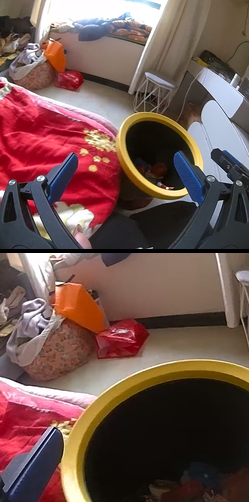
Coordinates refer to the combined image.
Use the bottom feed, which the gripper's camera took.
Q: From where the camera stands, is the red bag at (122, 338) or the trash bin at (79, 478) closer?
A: The trash bin.
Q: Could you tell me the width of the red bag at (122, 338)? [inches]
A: Around 14.0 in.
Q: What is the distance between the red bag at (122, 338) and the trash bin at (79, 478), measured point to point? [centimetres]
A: Around 130.2 cm.
